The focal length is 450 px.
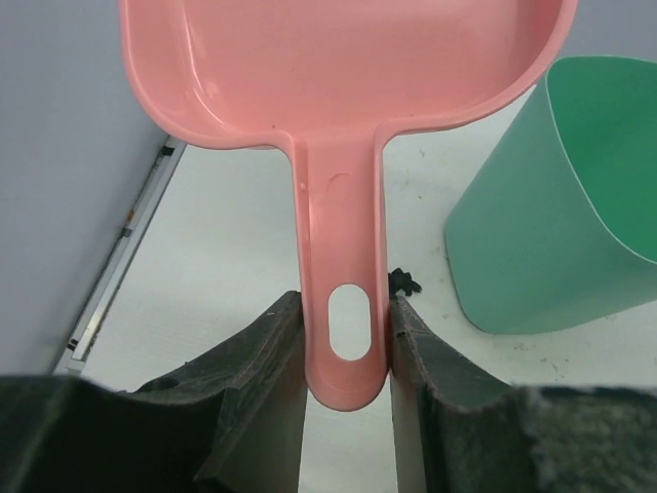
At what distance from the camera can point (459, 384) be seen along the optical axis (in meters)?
0.07

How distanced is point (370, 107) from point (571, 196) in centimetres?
23.8

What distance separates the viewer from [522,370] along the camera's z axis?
20.43 inches

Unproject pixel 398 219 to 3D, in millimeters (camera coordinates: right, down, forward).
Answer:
(94, -36, 583)

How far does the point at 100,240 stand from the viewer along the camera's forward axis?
1.722 ft

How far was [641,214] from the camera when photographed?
470mm

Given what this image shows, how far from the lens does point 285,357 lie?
0.09 meters

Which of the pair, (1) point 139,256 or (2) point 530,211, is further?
(1) point 139,256

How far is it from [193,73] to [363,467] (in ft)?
0.52

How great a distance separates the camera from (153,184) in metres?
0.59

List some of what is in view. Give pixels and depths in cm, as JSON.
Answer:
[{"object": "pink dustpan", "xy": [341, 62], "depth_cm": 16.2}]

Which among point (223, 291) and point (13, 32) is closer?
point (13, 32)

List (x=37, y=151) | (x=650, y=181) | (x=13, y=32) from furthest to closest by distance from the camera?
(x=650, y=181) > (x=37, y=151) > (x=13, y=32)

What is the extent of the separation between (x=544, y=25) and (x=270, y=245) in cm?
43.8

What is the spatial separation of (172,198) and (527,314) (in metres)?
0.42

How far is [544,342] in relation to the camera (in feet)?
1.77

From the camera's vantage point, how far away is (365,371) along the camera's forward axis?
0.08m

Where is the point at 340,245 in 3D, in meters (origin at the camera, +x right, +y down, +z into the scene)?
(0.004, 0.000, 0.134)
